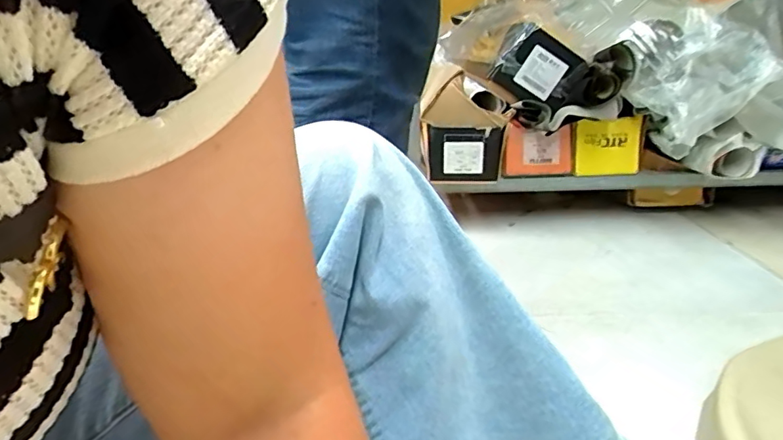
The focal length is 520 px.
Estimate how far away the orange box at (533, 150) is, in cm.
134.5
